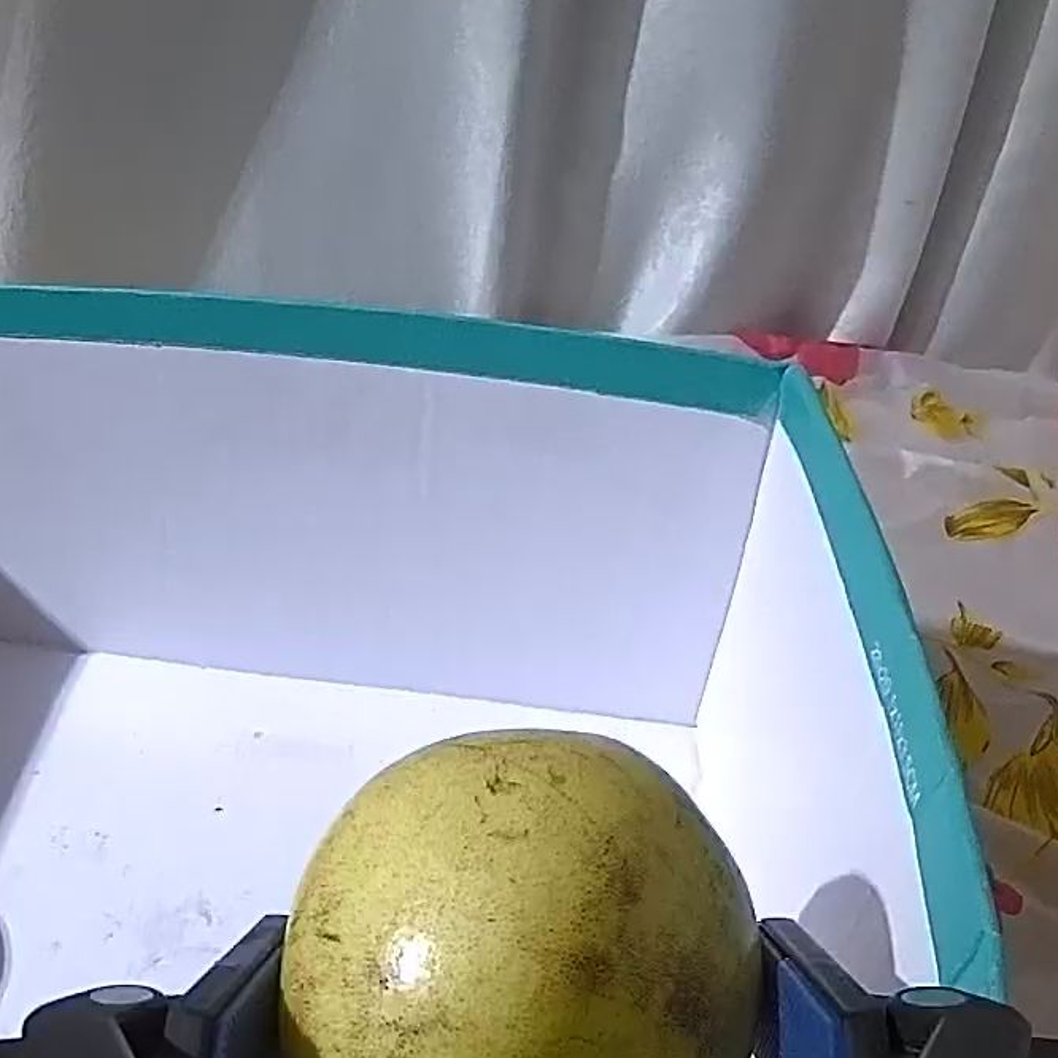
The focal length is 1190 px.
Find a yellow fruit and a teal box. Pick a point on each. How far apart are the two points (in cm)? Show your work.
Yellow fruit: pixel (513, 996), depth ≈ 10.3 cm
Teal box: pixel (250, 323), depth ≈ 25.2 cm
Offset across the image ≈ 12.1 cm
Depth offset = 25.2 − 10.3 = 14.9 cm
Total distance = √(offset across the image² + depth offset²) = √(12.1² + 14.9²) = 19.2 cm
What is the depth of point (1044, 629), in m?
0.369
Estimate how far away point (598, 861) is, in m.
0.110
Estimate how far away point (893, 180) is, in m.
0.448
